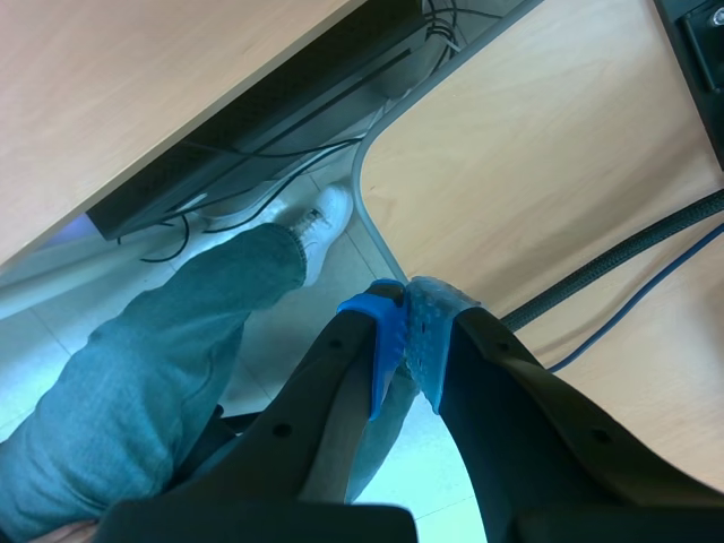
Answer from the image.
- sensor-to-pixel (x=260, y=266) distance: 0.929 m.
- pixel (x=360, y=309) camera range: 0.107 m.
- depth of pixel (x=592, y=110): 0.311 m.
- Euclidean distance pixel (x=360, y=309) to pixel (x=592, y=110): 0.290 m.
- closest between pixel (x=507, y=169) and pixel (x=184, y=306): Pixel (x=507, y=169).
